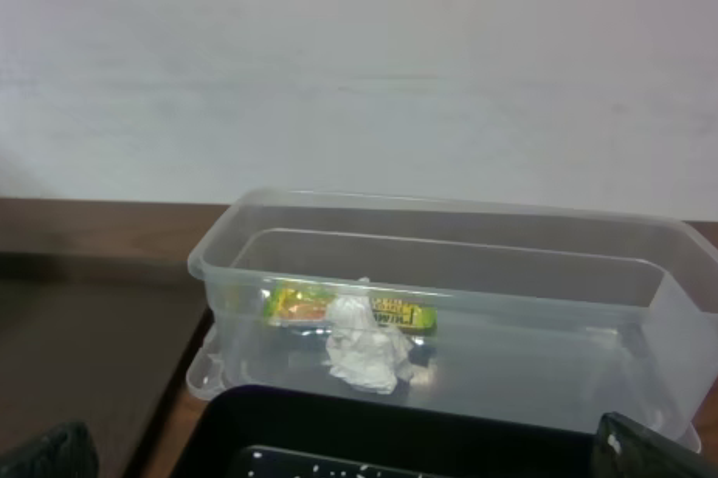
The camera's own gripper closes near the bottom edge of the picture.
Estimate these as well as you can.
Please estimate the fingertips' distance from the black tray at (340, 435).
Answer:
7.7 in
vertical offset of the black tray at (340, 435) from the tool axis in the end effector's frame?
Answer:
5.0 in down
